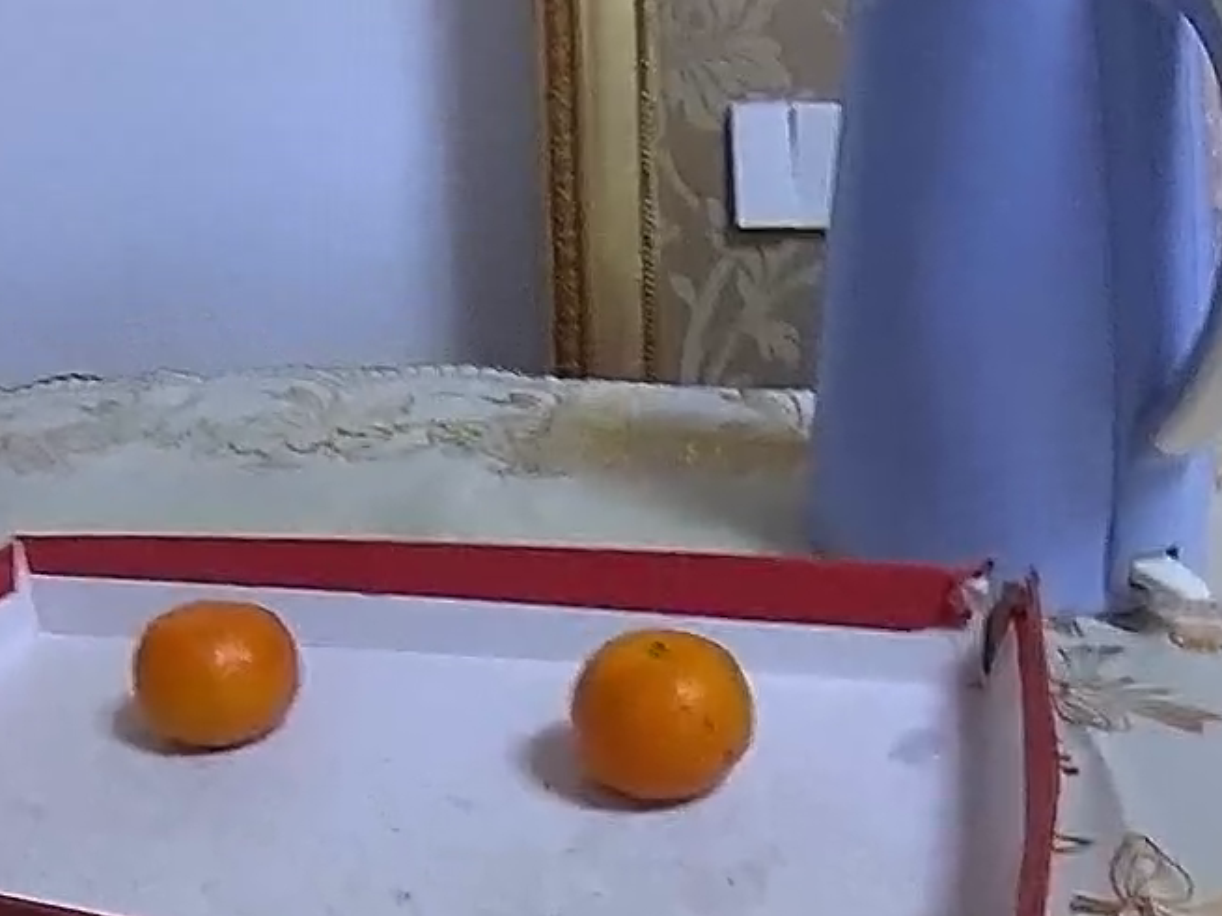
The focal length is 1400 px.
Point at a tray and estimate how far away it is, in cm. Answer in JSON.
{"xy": [409, 887], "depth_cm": 31.4}
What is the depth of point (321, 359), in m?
1.089
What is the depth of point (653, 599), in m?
0.405
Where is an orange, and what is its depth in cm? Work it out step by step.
Pixel: (659, 700)
Opposite edges: (571, 716), (752, 716)
Apparent size = 752 - 571 = 181 px
True size ~ 4.4 cm
Depth = focal length * true size / apparent size = 1400 * 4.4 / 181 = 34.0 cm
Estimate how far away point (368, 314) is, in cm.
107.6
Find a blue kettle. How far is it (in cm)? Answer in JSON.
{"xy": [1041, 347], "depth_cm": 41.4}
